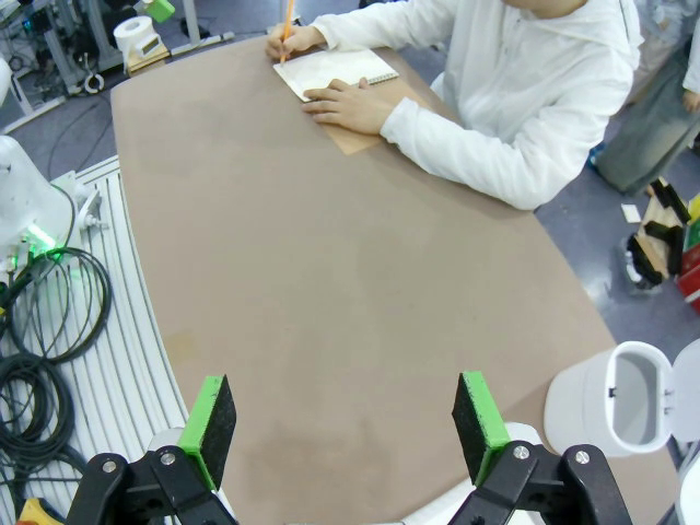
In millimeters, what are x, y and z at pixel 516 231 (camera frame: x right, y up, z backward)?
(267, 65, -595)

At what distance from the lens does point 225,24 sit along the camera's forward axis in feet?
7.354

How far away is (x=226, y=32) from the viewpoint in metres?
2.192

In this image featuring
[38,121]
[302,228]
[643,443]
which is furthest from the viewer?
[38,121]

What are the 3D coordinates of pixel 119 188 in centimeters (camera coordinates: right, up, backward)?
(-47.5, 17.3, -71.5)

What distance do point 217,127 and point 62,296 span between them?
43.1 cm

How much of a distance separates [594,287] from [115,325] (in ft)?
6.225

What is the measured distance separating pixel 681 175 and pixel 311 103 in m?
2.981

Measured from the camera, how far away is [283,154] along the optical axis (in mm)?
614

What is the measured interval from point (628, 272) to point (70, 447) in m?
2.168

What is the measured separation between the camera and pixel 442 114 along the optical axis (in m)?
0.690

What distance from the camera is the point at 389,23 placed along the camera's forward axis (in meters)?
0.724

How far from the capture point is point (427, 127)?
1.920ft

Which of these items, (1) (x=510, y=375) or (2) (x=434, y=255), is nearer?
(1) (x=510, y=375)

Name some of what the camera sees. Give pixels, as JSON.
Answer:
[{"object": "round white bin", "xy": [619, 396]}]

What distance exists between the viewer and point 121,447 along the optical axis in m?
0.523

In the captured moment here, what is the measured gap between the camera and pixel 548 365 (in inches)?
19.89

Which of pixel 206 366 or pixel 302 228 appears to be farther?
pixel 302 228
